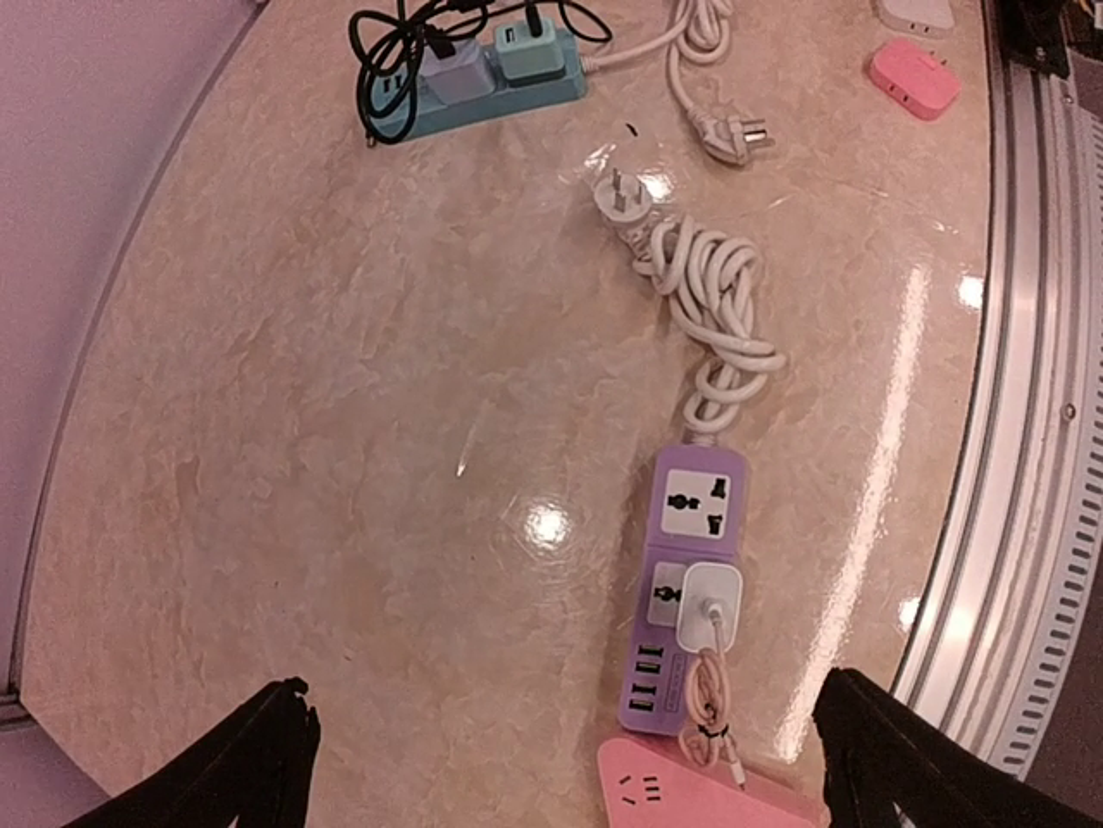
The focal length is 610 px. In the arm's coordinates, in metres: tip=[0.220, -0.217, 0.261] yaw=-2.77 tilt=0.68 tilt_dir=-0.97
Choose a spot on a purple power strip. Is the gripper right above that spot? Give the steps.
Purple power strip: pixel (695, 518)
Where the gripper would land: (636, 595)
Gap right in the image ≈ 0.033 m
Gap up in the image ≈ 0.040 m
Image right, in the arm's axes = (cos(yaw), sin(yaw)) = (cos(-2.77), sin(-2.77)) = (-0.932, -0.363)
Image up, in the arm's axes = (-sin(yaw), cos(yaw)) = (0.363, -0.932)
Move = gap right × image right + gap up × image up = 0.033 × (-0.932, -0.363) + 0.040 × (0.363, -0.932) = (-0.016, -0.049) m
Target = tip + move = (0.220, -0.217) + (-0.016, -0.049) = (0.204, -0.266) m
Distance to move = √((-0.016)² + (-0.049)²) = 0.052 m
Lined up (within 0.02 m)? 0.052 ≥ 0.02, so no
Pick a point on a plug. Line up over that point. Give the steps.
Plug: pixel (529, 52)
Where the gripper would land: (636, 595)
Gap right in the image ≈ -0.045 m
Gap up in the image ≈ 0.326 m
Image right, in the arm's axes = (cos(yaw), sin(yaw)) = (cos(-2.77), sin(-2.77)) = (-0.932, -0.363)
Image up, in the arm's axes = (-sin(yaw), cos(yaw)) = (0.363, -0.932)
Move = gap right × image right + gap up × image up = -0.045 × (-0.932, -0.363) + 0.326 × (0.363, -0.932) = (0.160, -0.287) m
Target = tip + move = (0.220, -0.217) + (0.160, -0.287) = (0.380, -0.504) m
Distance to move = √(0.160² + (-0.287)²) = 0.329 m
Lined up to begin with (within 0.02 m)? 0.329 ≥ 0.02, so no
